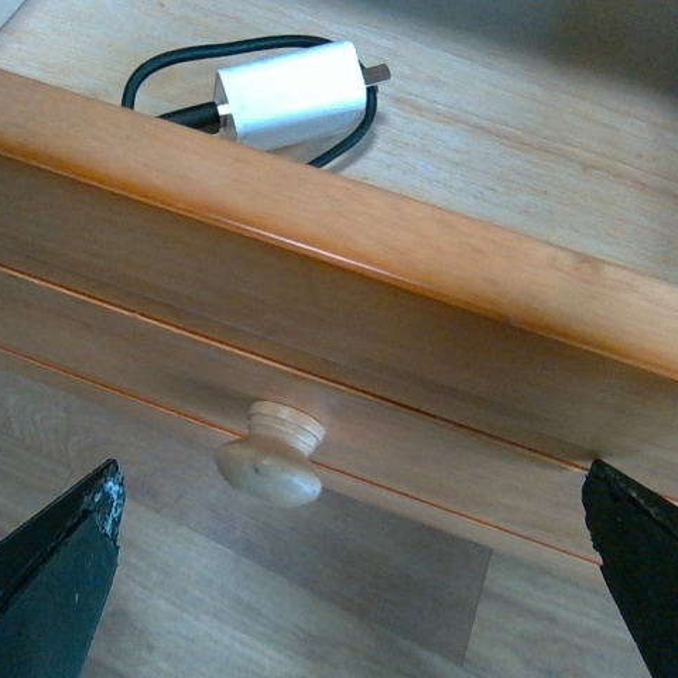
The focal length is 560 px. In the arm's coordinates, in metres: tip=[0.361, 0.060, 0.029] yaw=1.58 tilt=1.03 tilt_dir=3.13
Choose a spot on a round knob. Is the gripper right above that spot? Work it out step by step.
Round knob: at (270, 455)
Where the gripper would land: (337, 484)
Offset right in the image ≈ -0.013 m
Offset up in the image ≈ 0.004 m
Image right, in the arm's axes = (cos(yaw), sin(yaw)) = (cos(1.58), sin(1.58)) = (-0.009, 1.000)
Image up, in the arm's axes = (-sin(yaw), cos(yaw)) = (-1.000, -0.009)
Move = offset right × image right + offset up × image up = -0.013 × (-0.009, 1.000) + 0.004 × (-1.000, -0.009) = (-0.004, -0.013) m
Goal = tip + move = (0.361, 0.060) + (-0.004, -0.013) = (0.357, 0.047) m
Distance to move = √((-0.004)² + (-0.013)²) = 0.014 m
Lined up (within 0.02 m)? 0.014 < 0.02, so yes
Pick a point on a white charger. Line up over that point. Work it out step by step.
White charger: at (287, 95)
Where the gripper would land: (337, 484)
Offset right in the image ≈ -0.012 m
Offset up in the image ≈ 0.123 m
Image right, in the arm's axes = (cos(yaw), sin(yaw)) = (cos(1.58), sin(1.58)) = (-0.009, 1.000)
Image up, in the arm's axes = (-sin(yaw), cos(yaw)) = (-1.000, -0.009)
Move = offset right × image right + offset up × image up = -0.012 × (-0.009, 1.000) + 0.123 × (-1.000, -0.009) = (-0.123, -0.013) m
Goal = tip + move = (0.361, 0.060) + (-0.123, -0.013) = (0.238, 0.047) m
Distance to move = √((-0.123)² + (-0.013)²) = 0.124 m
Lined up before the move (within 0.02 m)? 0.124 ≥ 0.02, so no
